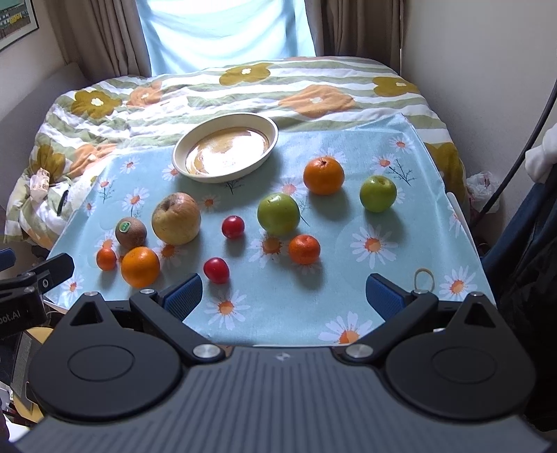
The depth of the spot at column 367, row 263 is 12 inches.
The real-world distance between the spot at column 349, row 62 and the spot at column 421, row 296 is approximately 56 inches.
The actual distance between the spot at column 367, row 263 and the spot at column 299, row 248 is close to 4 inches.
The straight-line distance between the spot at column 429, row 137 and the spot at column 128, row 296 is 34 inches.
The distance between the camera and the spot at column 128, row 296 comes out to 12 inches.
